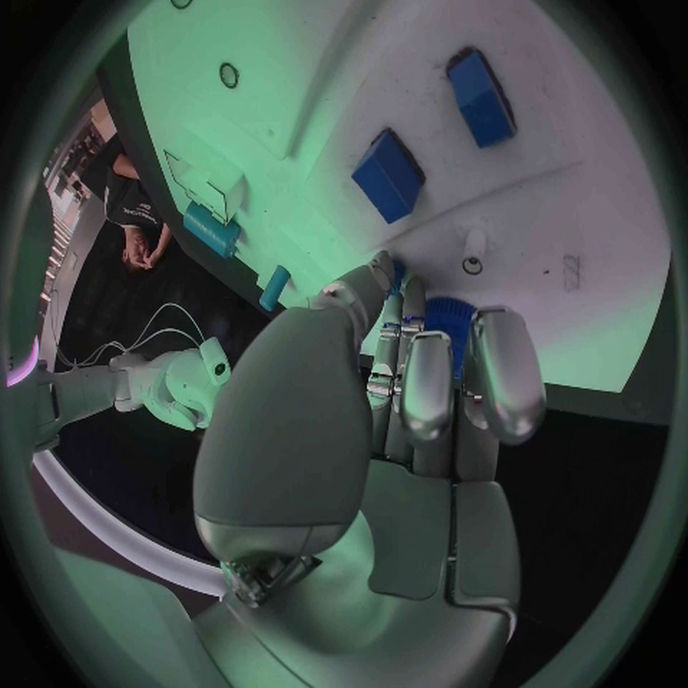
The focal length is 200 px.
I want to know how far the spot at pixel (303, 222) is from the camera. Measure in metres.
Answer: Roughly 0.133 m.
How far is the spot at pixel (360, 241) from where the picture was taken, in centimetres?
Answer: 11.1 cm.
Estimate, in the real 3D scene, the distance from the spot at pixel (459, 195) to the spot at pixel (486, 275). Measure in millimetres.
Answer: Around 47 mm, point to point.
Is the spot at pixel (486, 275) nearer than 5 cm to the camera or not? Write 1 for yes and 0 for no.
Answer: 0
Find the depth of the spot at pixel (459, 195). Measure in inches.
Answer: The camera is 2.3 in from the spot at pixel (459, 195).
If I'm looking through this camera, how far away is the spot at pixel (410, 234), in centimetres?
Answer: Approximately 9.6 cm.
